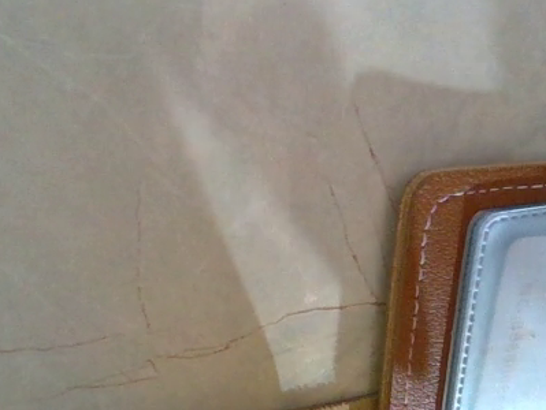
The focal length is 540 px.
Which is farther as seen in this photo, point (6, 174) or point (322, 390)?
point (322, 390)

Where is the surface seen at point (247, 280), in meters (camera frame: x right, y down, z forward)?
(-0.004, 0.011, 0.080)

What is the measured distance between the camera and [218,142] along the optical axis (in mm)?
73

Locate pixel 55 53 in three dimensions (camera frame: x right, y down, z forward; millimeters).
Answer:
(-25, -17, 64)

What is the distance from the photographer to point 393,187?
0.084 meters

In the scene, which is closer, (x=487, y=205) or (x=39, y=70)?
(x=39, y=70)

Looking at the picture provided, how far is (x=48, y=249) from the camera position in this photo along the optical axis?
2.75 inches

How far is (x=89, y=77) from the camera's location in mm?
66

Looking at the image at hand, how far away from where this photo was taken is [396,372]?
0.290 feet

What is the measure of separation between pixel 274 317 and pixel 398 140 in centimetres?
3.3

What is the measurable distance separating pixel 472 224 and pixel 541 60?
0.029 meters

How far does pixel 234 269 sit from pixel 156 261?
1.1cm

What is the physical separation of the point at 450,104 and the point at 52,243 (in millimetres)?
61

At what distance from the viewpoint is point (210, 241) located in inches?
3.01

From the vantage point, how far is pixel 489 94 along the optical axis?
84 millimetres

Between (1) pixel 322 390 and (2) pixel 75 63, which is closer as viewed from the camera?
(2) pixel 75 63

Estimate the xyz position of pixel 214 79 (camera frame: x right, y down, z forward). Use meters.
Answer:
(-0.008, -0.016, 0.070)

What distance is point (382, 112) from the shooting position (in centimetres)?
7.9

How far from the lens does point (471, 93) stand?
0.083 metres
